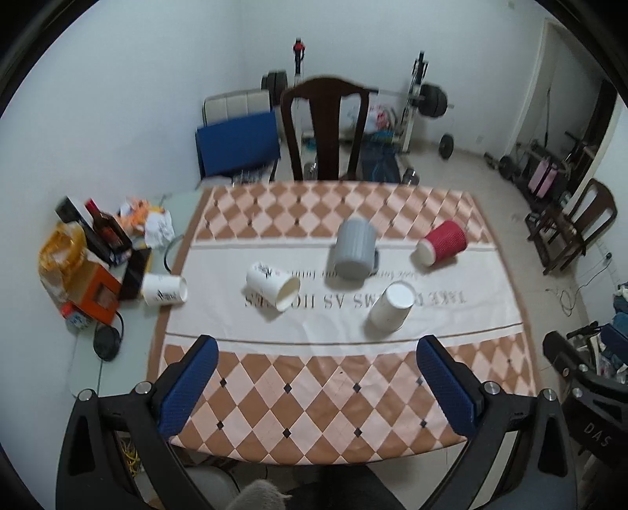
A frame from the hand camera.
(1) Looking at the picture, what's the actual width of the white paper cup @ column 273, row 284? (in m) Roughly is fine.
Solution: Roughly 0.06m.
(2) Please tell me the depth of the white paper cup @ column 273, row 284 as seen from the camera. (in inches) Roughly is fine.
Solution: Roughly 18in from the viewpoint.
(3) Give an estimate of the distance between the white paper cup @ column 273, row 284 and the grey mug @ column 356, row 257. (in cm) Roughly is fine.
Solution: Looks like 17cm.
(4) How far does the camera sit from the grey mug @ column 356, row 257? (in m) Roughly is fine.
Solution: 0.48m, roughly.
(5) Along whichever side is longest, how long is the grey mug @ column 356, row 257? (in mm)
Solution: Roughly 134mm.
